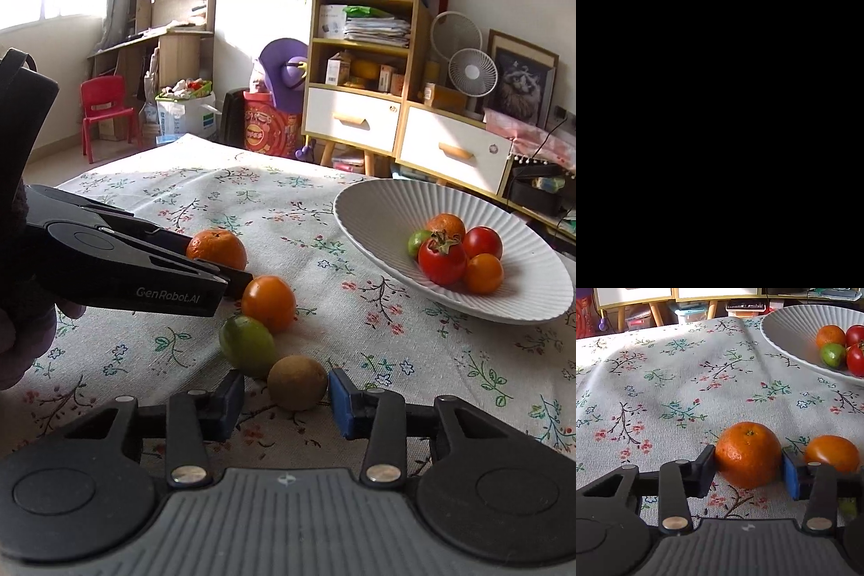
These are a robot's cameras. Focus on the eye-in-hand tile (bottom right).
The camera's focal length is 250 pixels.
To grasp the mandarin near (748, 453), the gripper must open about 3.7 cm.
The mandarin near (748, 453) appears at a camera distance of 12.7 cm.
